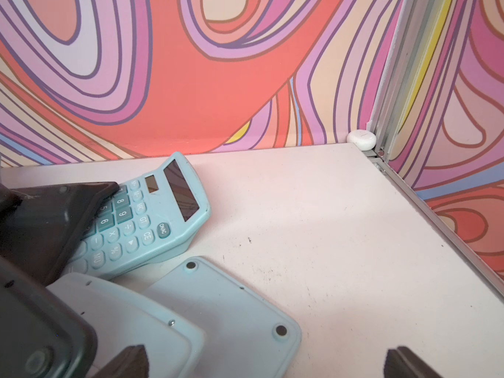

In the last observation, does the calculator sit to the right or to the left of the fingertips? left
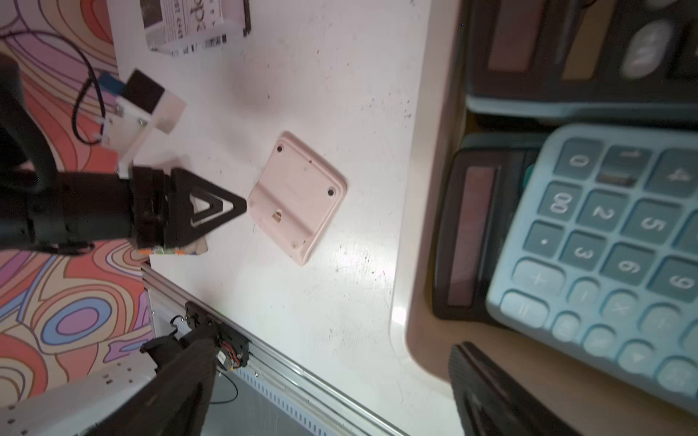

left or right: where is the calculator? right
